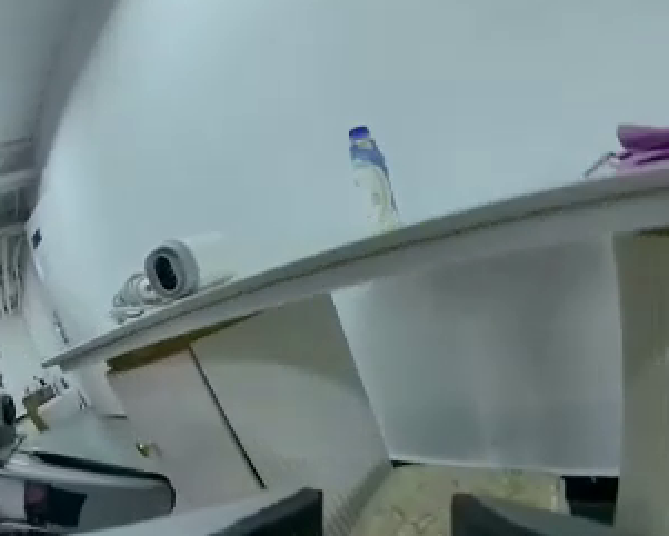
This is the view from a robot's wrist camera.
Compare the spot at pixel (601, 190) with the spot at pixel (176, 479): which one is closer to the camera? Format: JSON

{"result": "spot at pixel (601, 190)"}

How much further from the camera does the spot at pixel (425, 156) appear to be than the spot at pixel (156, 419) (cm)? Format: JSON

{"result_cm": 26.9}

Which has more distance from the camera: the spot at pixel (405, 199) or the spot at pixel (665, 494)? Format: JSON

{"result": "spot at pixel (405, 199)"}

So how far away from us is the spot at pixel (427, 432) in this picture (cm)? Format: JSON

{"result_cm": 82.6}

distance the spot at pixel (405, 199) and the spot at pixel (665, 494)
Use cm. Format: JSON

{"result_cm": 67.7}

